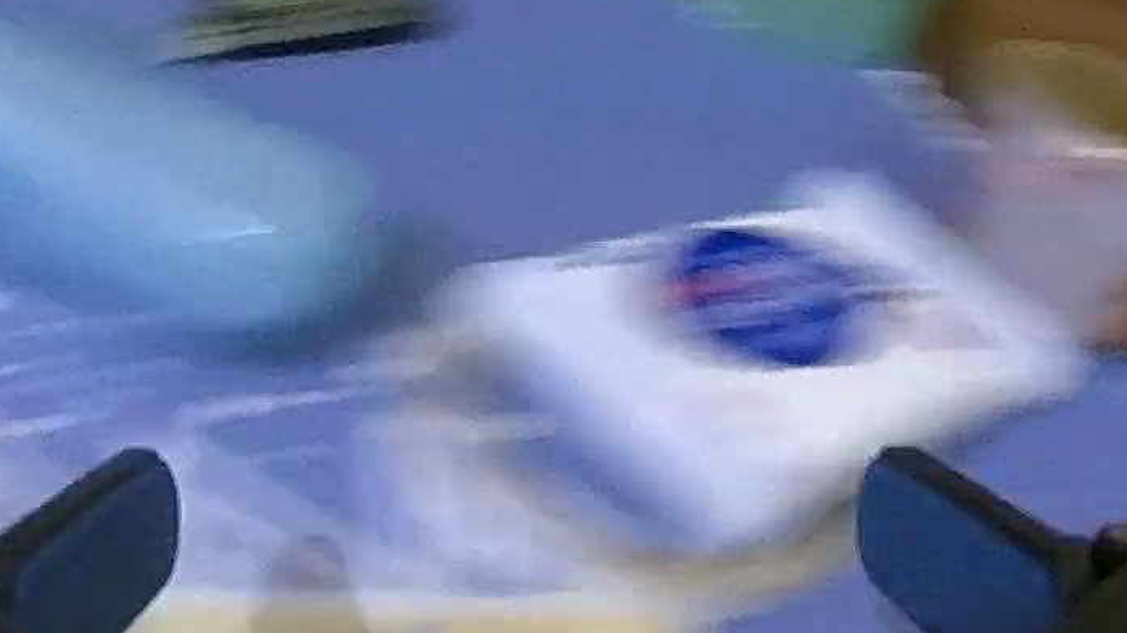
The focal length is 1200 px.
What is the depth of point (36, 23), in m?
0.310
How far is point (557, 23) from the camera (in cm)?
38.6
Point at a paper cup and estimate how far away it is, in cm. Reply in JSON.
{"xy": [1093, 158], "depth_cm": 26.3}
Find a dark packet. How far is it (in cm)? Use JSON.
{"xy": [305, 5], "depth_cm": 33.6}
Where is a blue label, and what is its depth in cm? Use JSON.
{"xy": [763, 351], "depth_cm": 22.0}
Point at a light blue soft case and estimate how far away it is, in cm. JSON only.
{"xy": [95, 158], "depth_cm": 21.0}
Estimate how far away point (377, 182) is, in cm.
28.1
